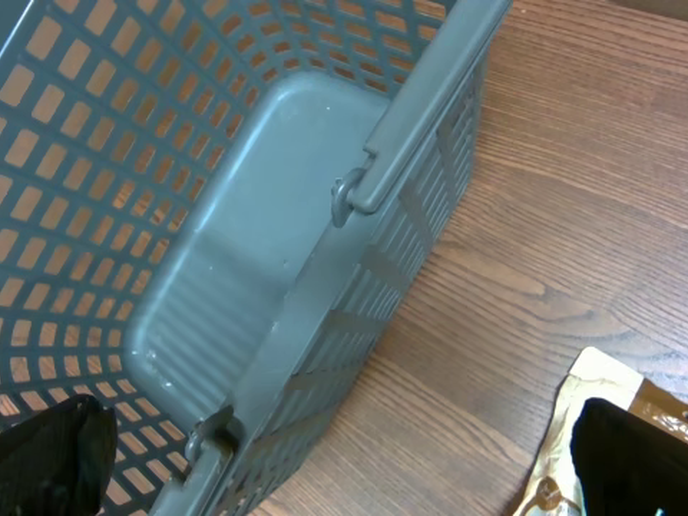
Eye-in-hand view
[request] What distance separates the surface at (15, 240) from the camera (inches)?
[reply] That's 13.4 inches.
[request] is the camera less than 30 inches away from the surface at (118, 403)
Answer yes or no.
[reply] Yes
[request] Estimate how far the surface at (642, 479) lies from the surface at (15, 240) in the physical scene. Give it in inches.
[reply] ~15.7 inches
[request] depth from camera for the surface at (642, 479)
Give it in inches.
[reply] It's about 2.9 inches away.
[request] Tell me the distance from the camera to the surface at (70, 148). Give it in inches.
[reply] Roughly 13.5 inches.
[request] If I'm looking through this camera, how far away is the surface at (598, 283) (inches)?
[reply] The depth is 14.8 inches.
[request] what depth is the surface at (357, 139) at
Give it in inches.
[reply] Close to 17.6 inches.
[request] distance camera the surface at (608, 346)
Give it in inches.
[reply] It's about 14.3 inches away.
